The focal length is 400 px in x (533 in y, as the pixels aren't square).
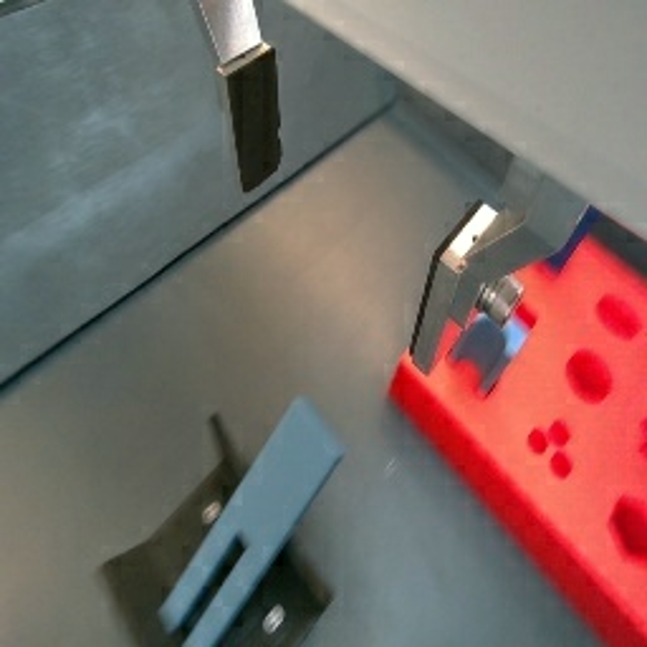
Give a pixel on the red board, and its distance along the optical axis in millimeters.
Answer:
(569,433), 316 millimeters

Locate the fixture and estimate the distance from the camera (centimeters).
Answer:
(173, 554), 29.8 centimeters

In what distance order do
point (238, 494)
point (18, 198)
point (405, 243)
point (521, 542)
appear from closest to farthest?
point (238, 494) < point (521, 542) < point (18, 198) < point (405, 243)

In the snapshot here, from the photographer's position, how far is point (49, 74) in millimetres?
351

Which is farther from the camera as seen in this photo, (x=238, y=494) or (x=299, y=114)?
(x=299, y=114)

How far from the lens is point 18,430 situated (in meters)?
0.335

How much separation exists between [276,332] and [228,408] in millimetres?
74

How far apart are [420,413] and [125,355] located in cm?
27.7

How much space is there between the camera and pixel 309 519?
12.73 inches

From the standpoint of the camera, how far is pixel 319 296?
0.416 m

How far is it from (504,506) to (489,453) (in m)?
0.042

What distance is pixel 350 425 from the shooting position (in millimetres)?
360

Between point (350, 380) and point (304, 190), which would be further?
point (304, 190)

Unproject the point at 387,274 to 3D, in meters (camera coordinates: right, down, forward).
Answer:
(0.079, -0.041, 0.436)

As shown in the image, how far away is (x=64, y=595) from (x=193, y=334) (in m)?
0.184

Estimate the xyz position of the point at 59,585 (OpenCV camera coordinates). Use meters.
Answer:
(-0.191, 0.146, 0.291)

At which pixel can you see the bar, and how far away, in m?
(264,509), 0.251 m

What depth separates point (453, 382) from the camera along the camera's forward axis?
0.328m

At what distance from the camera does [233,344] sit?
1.263 feet

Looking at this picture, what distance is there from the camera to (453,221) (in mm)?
475
